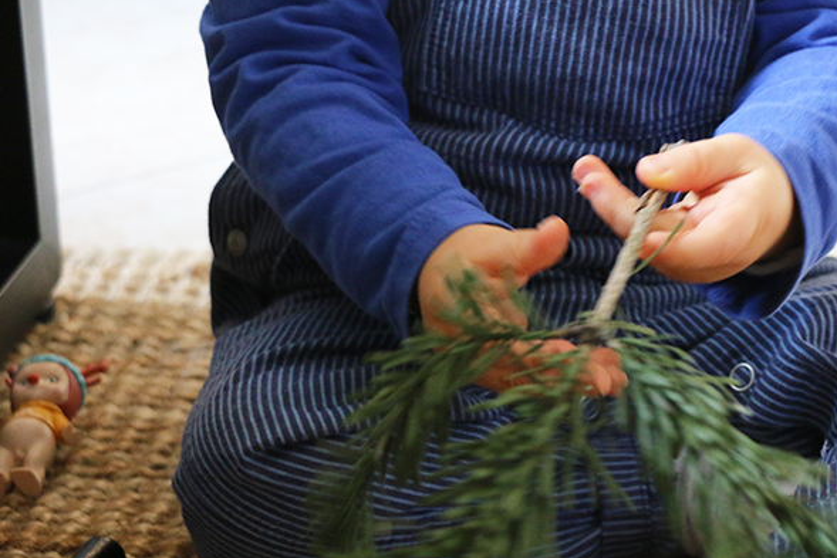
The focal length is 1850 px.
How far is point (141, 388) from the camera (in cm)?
80.5
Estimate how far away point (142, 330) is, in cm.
85.8
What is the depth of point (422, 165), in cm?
62.4
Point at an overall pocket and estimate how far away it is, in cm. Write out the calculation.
Pixel: (591, 13)
Opposite edges: (432, 16), (751, 10)
Apparent size = √((751 − 432)² + (16 − 10)²) = 319 px
Physical size ≈ 12.0 cm
Distance = focal length × physical size ÷ apparent size = 1850 × 12.0 ÷ 319 = 69.6 cm
